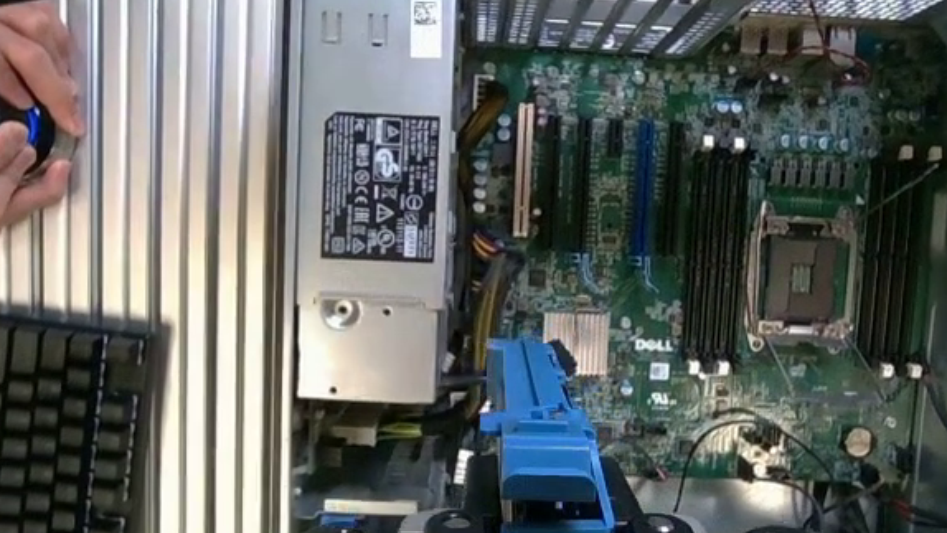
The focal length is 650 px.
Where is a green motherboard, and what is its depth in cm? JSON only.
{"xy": [622, 165], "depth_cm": 44.1}
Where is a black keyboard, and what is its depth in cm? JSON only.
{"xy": [55, 390], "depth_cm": 42.3}
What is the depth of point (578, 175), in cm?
43.1
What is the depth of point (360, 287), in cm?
29.2
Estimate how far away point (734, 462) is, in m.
0.462
